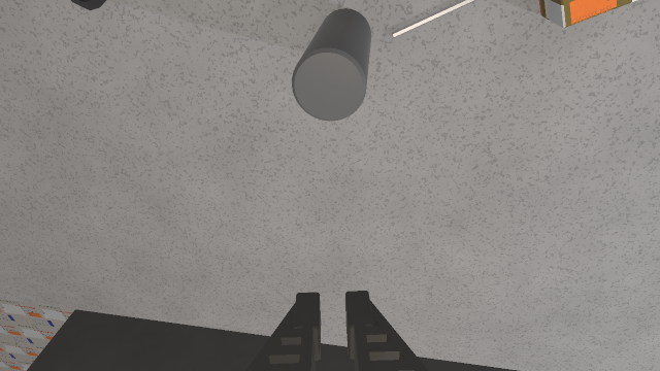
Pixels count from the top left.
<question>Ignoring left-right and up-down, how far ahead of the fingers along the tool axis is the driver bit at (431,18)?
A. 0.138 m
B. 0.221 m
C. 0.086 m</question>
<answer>A</answer>
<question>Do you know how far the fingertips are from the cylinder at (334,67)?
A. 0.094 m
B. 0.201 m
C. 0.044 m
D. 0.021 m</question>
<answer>A</answer>
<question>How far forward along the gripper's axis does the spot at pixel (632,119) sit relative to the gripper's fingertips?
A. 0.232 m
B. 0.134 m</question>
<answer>B</answer>
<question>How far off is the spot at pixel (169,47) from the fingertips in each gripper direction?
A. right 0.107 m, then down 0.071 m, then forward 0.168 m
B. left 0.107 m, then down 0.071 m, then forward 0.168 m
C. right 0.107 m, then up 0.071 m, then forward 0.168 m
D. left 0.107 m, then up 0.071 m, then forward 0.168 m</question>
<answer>D</answer>
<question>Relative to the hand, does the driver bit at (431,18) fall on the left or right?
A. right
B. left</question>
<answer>A</answer>
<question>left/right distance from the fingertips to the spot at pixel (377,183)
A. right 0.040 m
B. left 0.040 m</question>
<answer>A</answer>
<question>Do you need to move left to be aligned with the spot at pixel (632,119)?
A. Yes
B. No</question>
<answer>B</answer>
